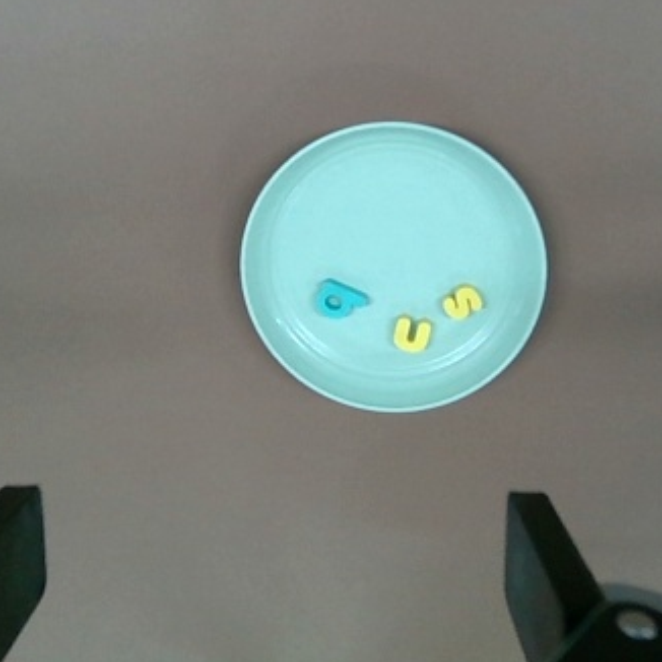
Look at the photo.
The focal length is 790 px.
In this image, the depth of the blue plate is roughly 52.5 cm.
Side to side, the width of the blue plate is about 19.9 cm.
